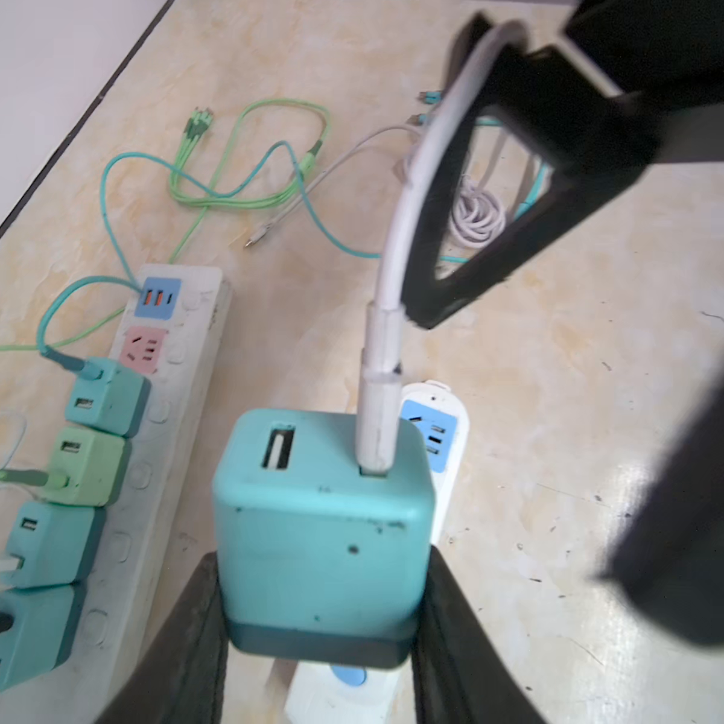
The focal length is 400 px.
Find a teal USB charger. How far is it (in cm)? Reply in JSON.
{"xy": [321, 532], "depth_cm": 7.0}
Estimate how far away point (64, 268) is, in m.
0.403
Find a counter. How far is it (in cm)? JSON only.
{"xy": [603, 438], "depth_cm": 25.4}
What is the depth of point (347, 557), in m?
0.072
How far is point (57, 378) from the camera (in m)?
0.357
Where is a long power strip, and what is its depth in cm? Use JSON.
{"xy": [165, 477], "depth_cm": 27.5}
